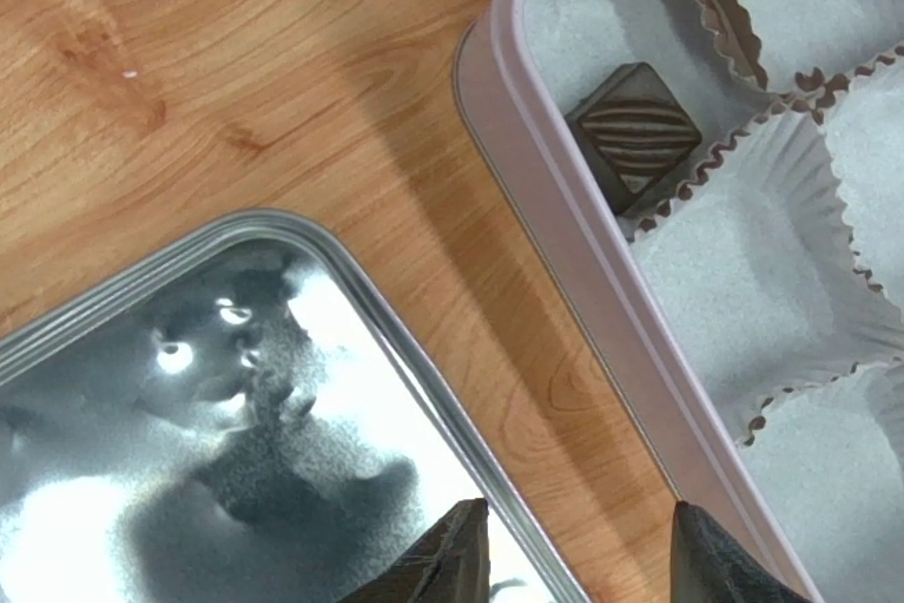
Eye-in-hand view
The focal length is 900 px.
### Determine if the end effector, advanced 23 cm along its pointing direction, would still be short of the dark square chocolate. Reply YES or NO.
NO.

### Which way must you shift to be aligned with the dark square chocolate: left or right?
Right.

